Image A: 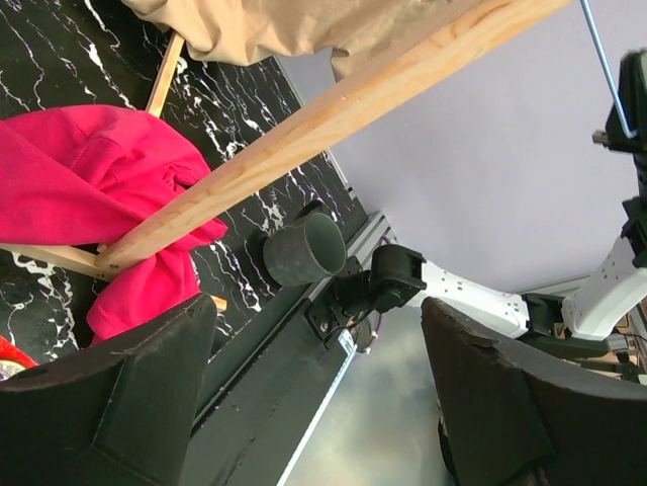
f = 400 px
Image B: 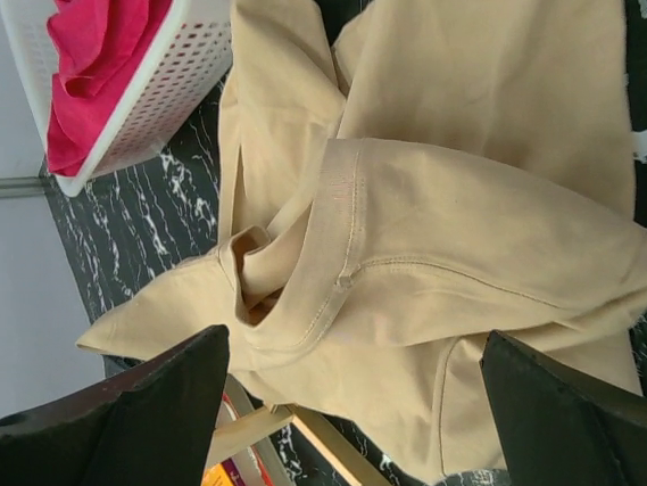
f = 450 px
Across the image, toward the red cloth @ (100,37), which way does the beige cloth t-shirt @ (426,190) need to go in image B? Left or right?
Left
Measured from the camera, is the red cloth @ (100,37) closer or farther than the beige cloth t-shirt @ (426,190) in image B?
Farther
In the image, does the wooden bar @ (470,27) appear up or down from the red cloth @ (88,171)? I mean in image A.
Up
